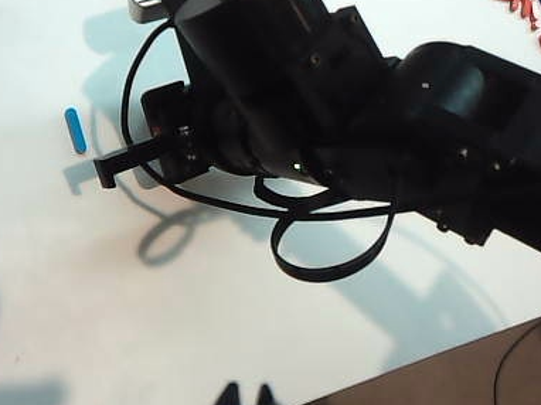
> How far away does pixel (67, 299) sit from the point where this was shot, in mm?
Approximately 428 mm.
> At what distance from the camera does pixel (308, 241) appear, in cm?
Approximately 49.7 cm.
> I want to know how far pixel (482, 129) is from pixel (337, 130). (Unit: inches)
Approximately 2.5 in.
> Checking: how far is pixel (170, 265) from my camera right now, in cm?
Approximately 45.5 cm.
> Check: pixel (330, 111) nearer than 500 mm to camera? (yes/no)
Yes.
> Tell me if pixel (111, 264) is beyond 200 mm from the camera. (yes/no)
Yes.
